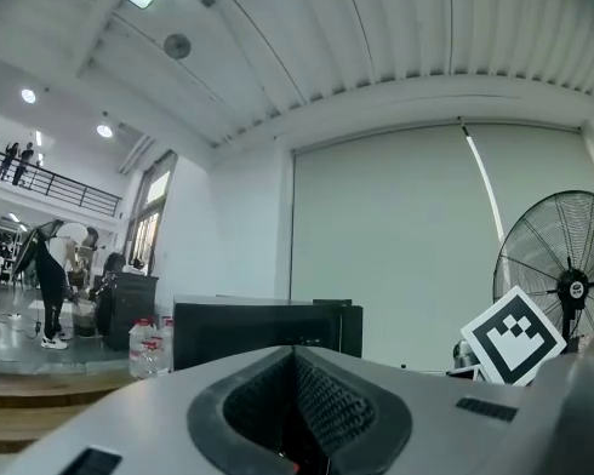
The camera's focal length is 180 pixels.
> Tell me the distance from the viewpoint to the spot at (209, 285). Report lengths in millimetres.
~1932 mm
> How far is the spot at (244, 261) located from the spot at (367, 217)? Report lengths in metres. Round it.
~1.26 m
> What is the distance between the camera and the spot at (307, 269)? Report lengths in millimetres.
~1747 mm
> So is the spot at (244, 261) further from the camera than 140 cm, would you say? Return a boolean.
true
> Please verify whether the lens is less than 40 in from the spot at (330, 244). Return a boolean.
false
